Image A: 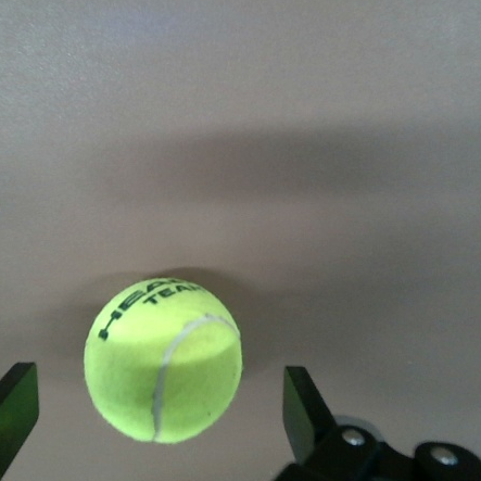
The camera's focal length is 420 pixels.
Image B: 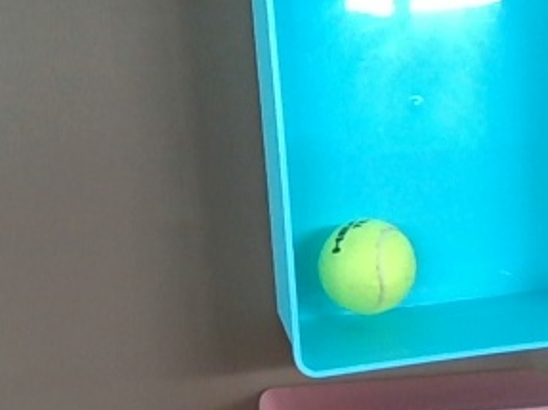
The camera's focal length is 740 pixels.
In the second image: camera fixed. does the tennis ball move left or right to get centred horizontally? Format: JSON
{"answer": "left"}
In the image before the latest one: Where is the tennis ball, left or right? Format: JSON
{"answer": "left"}
